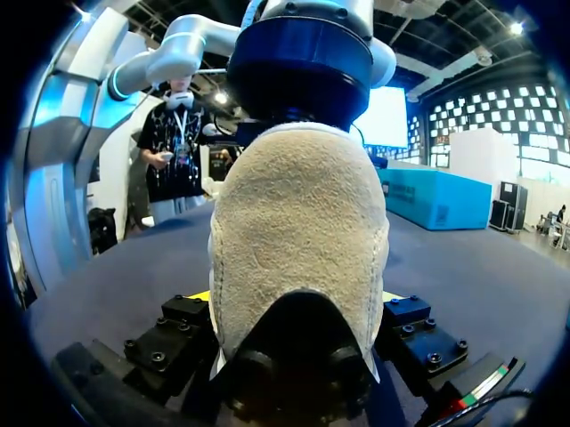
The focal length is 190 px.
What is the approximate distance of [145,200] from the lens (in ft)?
6.464

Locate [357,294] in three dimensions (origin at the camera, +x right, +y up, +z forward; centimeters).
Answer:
(2.2, -2.8, 6.2)

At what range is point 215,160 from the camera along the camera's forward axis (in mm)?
4493

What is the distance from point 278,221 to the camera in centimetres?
6.3

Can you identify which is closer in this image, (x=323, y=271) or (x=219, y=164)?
(x=323, y=271)

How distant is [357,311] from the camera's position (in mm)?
61

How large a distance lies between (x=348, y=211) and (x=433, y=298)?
0.547 feet

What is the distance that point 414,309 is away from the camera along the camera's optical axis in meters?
0.070

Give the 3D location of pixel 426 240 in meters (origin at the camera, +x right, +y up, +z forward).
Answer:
(0.250, -0.043, 0.302)

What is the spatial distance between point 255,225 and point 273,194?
0.013m

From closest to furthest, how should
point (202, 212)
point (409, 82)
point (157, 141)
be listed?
point (202, 212) < point (157, 141) < point (409, 82)

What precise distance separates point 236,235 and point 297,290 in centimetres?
2.9

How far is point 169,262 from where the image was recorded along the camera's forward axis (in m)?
0.200

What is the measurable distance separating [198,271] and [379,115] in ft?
6.032

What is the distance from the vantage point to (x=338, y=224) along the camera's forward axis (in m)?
0.064

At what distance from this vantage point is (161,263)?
7.67 inches

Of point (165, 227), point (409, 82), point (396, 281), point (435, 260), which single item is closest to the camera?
point (396, 281)

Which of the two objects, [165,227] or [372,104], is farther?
[372,104]

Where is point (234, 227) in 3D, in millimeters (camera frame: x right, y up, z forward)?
(-23, -3, 65)

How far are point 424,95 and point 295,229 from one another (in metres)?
6.868

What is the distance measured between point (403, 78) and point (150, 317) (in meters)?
6.235

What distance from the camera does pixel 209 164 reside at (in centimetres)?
446.6

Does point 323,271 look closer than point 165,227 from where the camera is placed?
Yes
